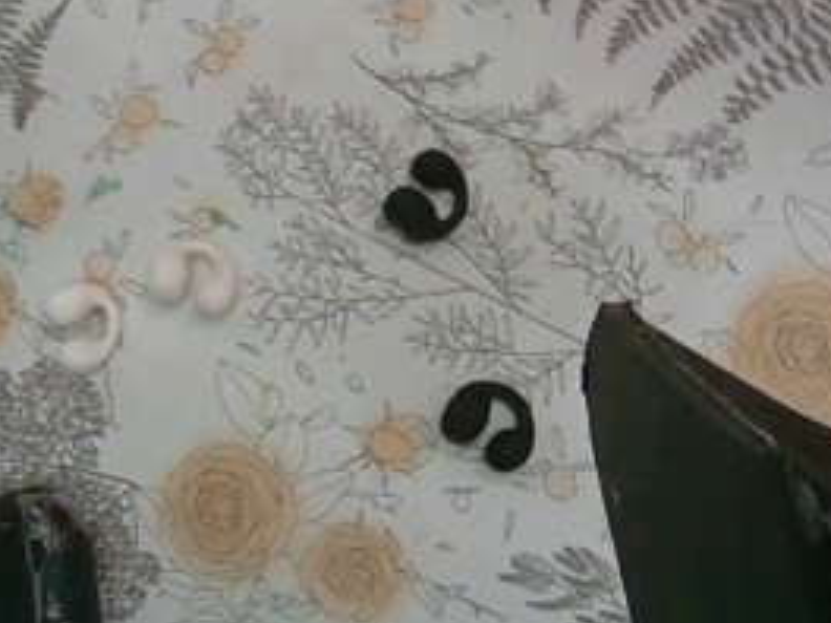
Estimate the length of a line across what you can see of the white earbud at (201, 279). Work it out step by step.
Actual size ≈ 2.7 cm
Edges: (158, 265), (241, 293)
Size in the image = √((241 - 158)² + (293 - 265)²) = 88 px
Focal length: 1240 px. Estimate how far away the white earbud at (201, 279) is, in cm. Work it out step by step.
Distance = focal length × actual size / size in the image = 1240 × 2.7 / 88 = 38.0 cm
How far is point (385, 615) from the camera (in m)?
0.351
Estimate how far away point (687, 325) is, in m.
0.350
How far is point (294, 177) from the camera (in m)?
0.385
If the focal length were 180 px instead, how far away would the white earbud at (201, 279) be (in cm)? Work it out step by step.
Distance = focal length × actual size / size in the image = 180 × 2.7 / 88 = 5.5 cm
